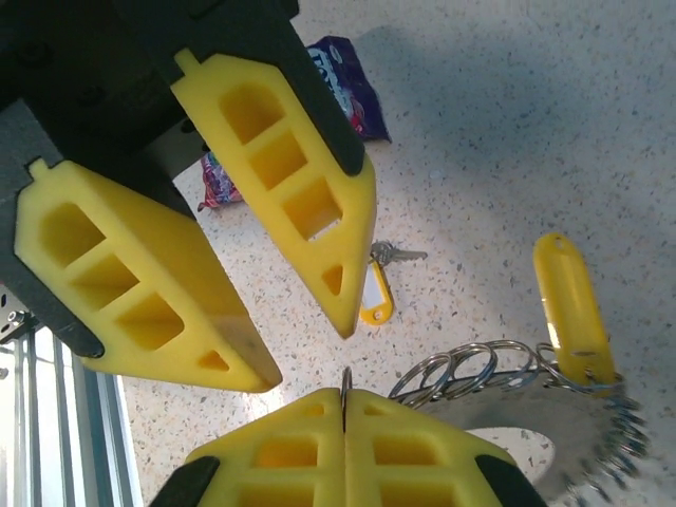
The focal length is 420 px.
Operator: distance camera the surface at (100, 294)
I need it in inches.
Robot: 3.4in or so.
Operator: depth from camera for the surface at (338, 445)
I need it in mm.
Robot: The surface at (338, 445) sits about 67mm away.
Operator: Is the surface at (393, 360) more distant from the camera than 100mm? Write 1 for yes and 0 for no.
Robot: 1
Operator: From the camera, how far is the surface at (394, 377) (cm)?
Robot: Somewhere near 24.0cm.
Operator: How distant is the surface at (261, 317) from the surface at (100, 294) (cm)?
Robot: That's roughly 20.9cm.
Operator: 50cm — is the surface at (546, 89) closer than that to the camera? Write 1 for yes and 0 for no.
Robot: 1
